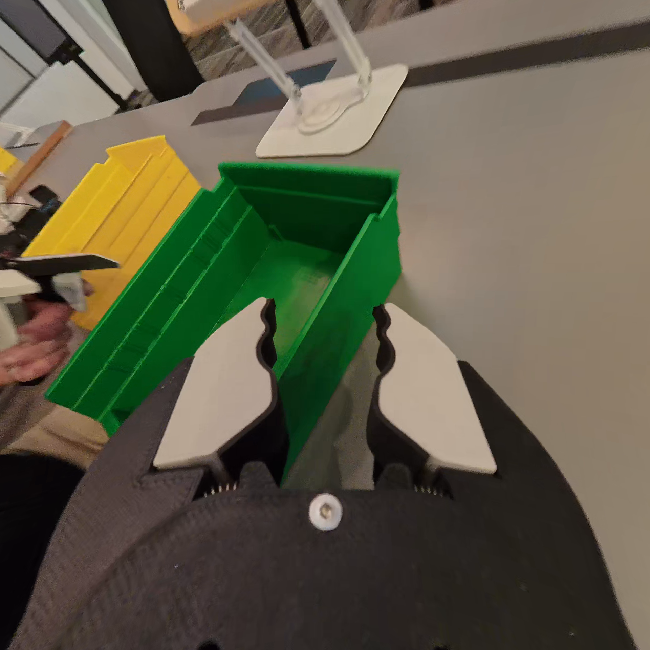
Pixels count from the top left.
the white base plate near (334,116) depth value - 0.407 m
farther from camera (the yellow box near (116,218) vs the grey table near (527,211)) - the yellow box
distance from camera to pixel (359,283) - 0.193 m
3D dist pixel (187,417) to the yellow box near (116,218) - 0.431 m
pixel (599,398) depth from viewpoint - 0.171 m
